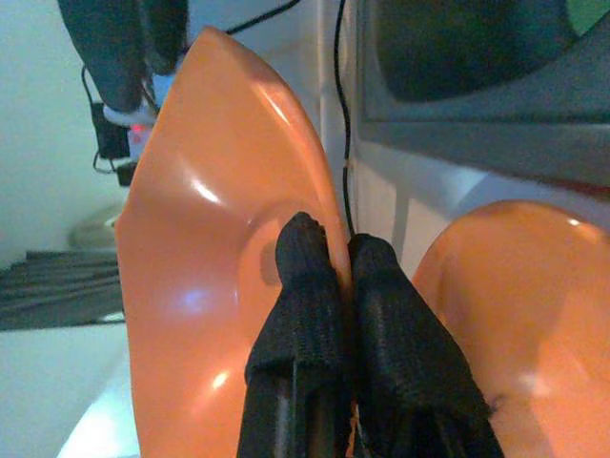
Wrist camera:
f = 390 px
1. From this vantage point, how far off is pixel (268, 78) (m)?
About 0.10m
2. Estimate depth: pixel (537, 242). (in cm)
About 13cm
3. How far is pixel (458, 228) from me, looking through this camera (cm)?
About 18cm
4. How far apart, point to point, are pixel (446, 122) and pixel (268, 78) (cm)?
About 14cm
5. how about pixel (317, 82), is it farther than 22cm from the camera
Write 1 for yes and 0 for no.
1
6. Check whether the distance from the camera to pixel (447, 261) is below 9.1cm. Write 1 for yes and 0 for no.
0
